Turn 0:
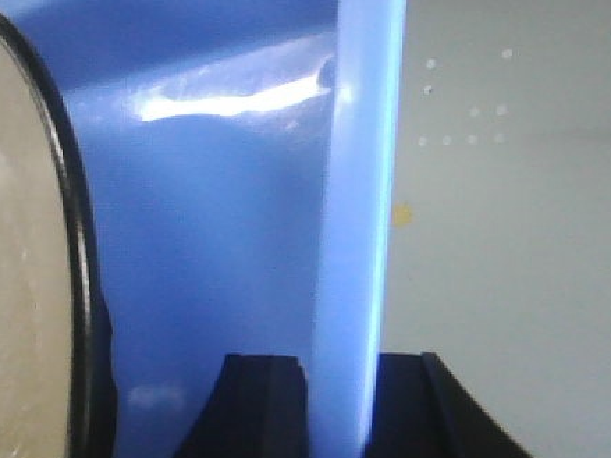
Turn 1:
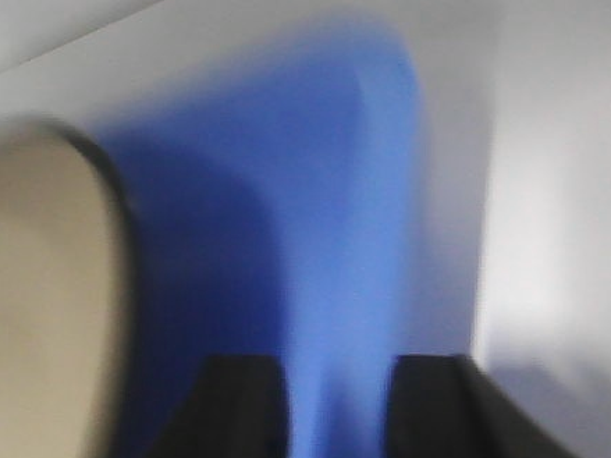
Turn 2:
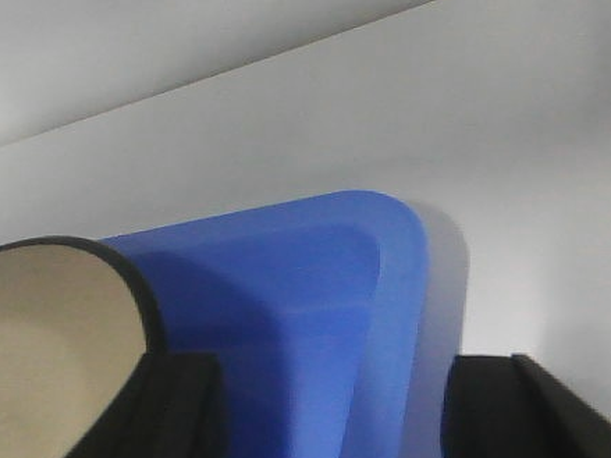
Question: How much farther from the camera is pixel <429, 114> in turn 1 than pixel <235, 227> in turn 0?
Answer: 44 mm

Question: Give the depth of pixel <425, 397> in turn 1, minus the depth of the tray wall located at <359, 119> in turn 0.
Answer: -22 mm

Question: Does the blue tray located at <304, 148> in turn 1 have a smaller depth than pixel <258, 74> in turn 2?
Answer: yes

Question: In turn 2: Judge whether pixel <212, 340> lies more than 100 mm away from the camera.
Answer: yes

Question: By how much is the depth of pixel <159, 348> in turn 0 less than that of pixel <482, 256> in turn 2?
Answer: 59 mm

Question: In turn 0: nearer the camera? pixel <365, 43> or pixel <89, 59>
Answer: pixel <365, 43>

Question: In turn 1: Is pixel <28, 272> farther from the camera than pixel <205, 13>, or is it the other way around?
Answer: pixel <205, 13>

